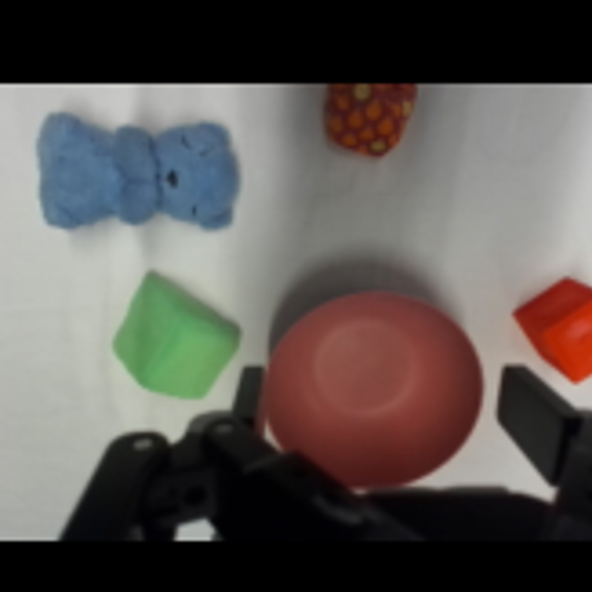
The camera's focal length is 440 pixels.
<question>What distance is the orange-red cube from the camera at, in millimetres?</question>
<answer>340</answer>
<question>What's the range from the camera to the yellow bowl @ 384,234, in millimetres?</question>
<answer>Not in this picture.</answer>
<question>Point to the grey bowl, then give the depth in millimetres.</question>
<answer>No grey bowl visible.</answer>
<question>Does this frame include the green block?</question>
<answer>Yes.</answer>
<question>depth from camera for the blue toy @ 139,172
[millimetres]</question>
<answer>316</answer>
